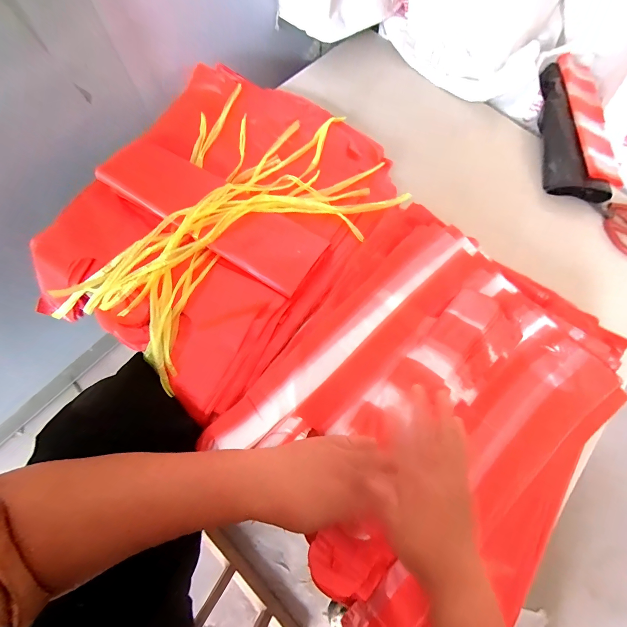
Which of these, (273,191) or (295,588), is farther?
(295,588)

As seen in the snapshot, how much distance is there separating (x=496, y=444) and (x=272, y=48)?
33.45 inches

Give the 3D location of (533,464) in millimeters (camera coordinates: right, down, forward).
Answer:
(274, 187, 367)

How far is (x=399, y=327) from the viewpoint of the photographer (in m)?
0.41

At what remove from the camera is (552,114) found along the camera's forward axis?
550 millimetres

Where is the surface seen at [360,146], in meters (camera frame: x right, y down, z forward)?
(0.081, -0.290, 0.510)

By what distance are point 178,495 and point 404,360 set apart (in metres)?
0.29

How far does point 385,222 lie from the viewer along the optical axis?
47.2 cm

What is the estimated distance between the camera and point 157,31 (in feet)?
1.53

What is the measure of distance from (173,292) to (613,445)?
1.27m

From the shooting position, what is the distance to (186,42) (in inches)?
20.09

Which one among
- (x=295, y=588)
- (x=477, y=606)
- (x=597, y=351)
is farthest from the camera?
(x=295, y=588)

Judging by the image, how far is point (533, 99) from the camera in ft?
1.97

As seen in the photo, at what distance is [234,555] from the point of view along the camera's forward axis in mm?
678

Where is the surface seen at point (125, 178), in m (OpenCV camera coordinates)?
(-0.286, -0.205, 0.448)

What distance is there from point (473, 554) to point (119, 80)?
0.78 metres

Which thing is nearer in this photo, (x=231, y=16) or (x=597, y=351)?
(x=597, y=351)

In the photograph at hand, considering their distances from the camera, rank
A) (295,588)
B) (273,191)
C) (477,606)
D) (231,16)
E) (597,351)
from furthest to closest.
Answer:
(295,588) → (231,16) → (273,191) → (597,351) → (477,606)

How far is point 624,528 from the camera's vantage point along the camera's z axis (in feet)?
2.75

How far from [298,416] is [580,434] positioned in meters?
0.36

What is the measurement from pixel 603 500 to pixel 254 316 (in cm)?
117.6

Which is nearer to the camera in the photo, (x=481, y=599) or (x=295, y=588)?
(x=481, y=599)

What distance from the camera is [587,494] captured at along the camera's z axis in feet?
2.90
